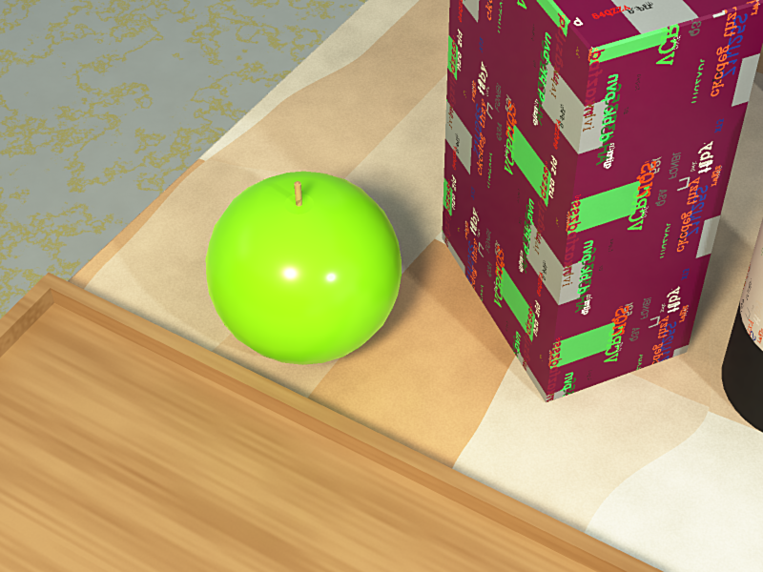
Can you tell how far pixel (512, 29) is from the camera, in mm?
=> 449 mm
How far does the camera sit from pixel (202, 259), in mm?
=> 580 mm
what is distance of pixel (513, 552) to the camera
Report lengths in mm.
=> 482 mm
